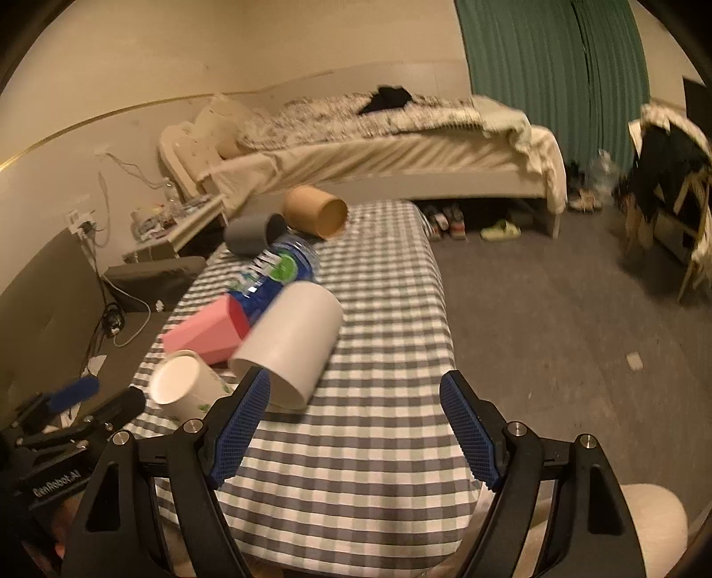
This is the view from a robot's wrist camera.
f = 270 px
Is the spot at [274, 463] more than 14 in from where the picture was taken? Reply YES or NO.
NO
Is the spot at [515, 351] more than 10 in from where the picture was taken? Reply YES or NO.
YES
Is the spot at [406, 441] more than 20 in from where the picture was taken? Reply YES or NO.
NO
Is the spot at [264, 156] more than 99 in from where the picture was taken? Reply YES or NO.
NO
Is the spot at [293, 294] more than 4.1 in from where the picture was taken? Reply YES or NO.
YES
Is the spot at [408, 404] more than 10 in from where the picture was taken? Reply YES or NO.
NO
